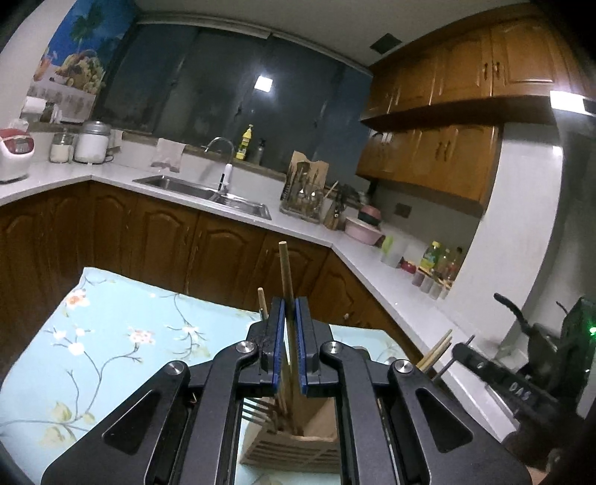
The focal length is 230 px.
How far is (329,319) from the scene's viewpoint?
1.03m

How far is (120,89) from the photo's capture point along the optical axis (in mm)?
1245

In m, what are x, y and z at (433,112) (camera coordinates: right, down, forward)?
(0.765, -0.690, 0.869)

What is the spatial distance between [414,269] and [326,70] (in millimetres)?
1718

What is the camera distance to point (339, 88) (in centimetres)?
160.5

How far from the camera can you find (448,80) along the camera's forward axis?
691mm

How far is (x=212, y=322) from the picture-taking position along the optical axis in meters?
0.42

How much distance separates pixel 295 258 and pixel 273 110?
3.931 feet

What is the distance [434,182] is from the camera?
91.5cm

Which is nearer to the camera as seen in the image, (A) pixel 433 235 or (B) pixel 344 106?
(A) pixel 433 235

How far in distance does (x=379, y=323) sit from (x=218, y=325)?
53.8cm

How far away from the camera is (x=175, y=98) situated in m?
1.42

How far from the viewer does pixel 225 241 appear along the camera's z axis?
1138mm

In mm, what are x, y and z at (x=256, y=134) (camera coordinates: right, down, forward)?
(-234, -851, 1621)

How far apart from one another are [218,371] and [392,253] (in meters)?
1.25

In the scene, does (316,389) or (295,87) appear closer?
(316,389)

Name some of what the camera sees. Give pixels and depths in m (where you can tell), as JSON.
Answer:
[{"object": "wooden chopstick", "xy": [284, 276]}, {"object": "floral blue cloth", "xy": [111, 328], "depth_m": 0.281}, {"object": "sink", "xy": [201, 190]}, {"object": "fork", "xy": [257, 409]}]

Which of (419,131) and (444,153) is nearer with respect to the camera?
(444,153)
